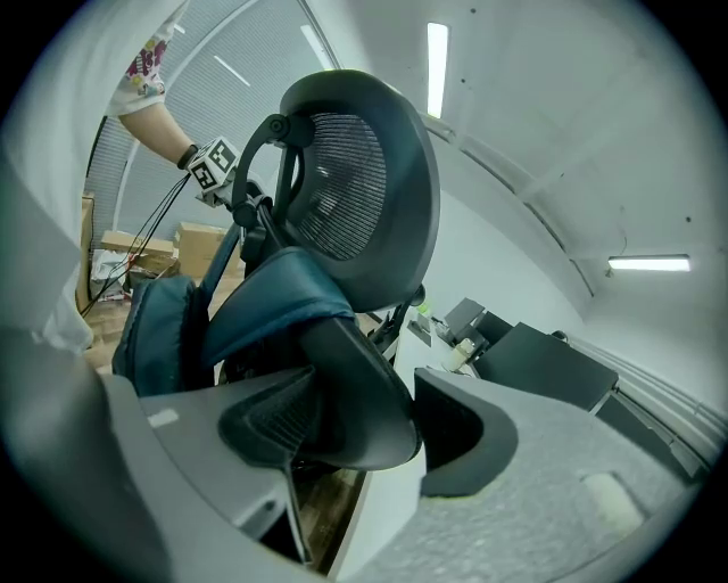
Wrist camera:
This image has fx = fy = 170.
**Question:** What is the distance between the camera and the spot at pixel (x=446, y=150)? Tell me briefly.
**Answer:** Its depth is about 2.27m.

**Question:** What's the camera depth reading for the spot at pixel (x=453, y=167)? Tell me briefly.
**Answer:** 2.29m.

**Question:** Using depth, how far is the spot at pixel (x=487, y=212) from the spot at pixel (x=218, y=210)? Tell me briefly.
**Answer:** About 3.42m, straight-line.

**Question:** Estimate the distance between the camera and the spot at pixel (x=218, y=210). Tell me briefly.
**Answer:** I'd estimate 1.18m.

